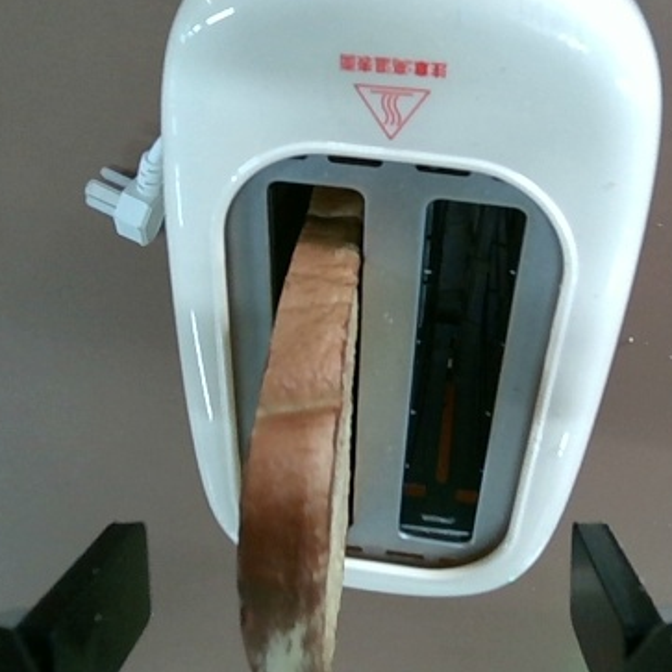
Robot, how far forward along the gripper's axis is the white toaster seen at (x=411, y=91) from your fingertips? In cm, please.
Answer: 0.7 cm
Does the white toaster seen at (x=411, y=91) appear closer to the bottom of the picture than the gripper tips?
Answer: no
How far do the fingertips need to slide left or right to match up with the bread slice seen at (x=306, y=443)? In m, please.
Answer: left 0.011 m
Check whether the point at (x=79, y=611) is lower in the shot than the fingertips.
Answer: yes
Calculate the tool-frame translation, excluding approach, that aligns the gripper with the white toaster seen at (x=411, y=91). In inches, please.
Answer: right 0.4 in, up 4.0 in
